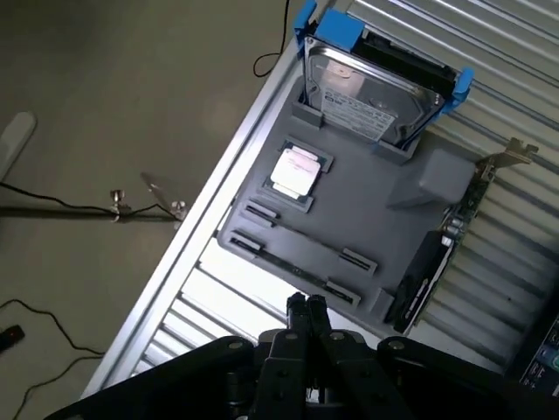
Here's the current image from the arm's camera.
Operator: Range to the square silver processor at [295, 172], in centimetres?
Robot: 34.9 cm.
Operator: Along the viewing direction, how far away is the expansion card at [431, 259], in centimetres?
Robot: 27.7 cm.
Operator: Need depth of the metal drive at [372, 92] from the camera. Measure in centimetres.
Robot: 24.2 cm.
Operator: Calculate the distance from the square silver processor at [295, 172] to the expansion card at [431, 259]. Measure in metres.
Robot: 0.151 m.
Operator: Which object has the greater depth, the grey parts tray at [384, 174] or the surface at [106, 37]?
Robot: The surface at [106, 37].
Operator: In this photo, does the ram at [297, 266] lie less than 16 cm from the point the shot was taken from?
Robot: No.
